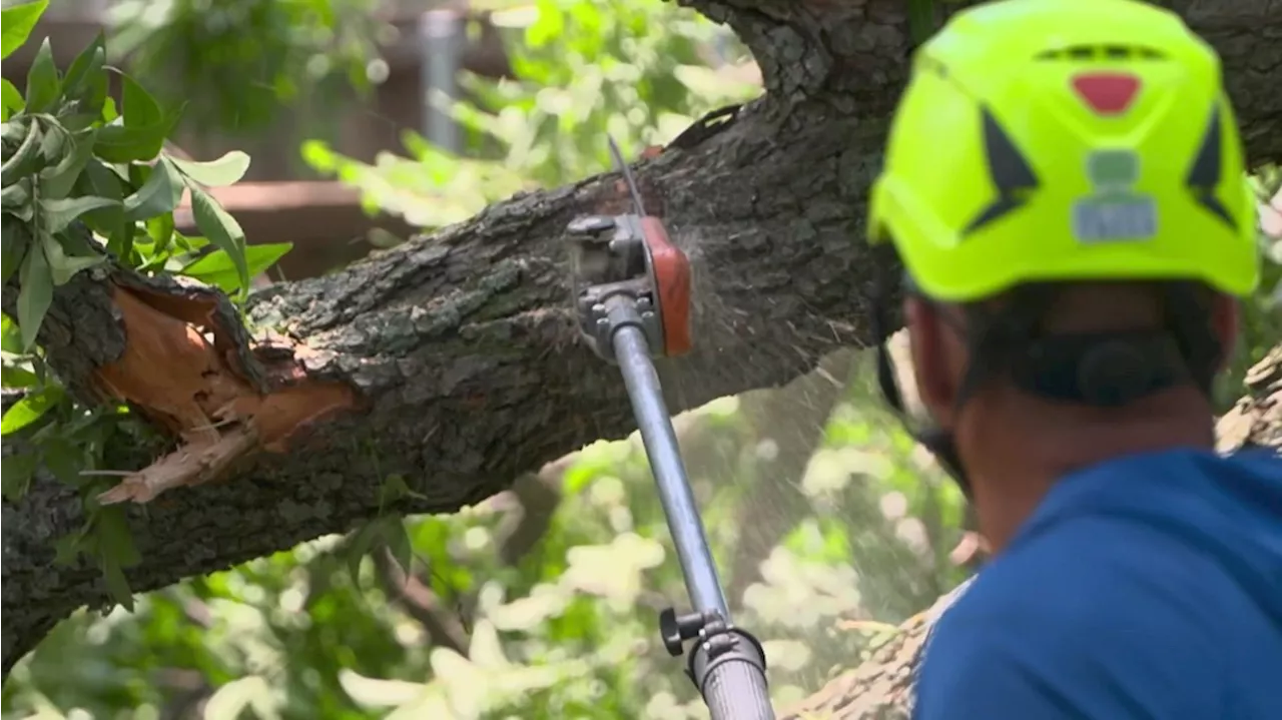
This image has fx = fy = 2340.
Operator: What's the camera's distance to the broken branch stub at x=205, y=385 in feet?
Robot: About 10.0ft.
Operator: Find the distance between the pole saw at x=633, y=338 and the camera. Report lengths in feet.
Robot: About 9.6ft.
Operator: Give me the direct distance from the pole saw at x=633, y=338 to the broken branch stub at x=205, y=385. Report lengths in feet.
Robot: About 1.9ft.
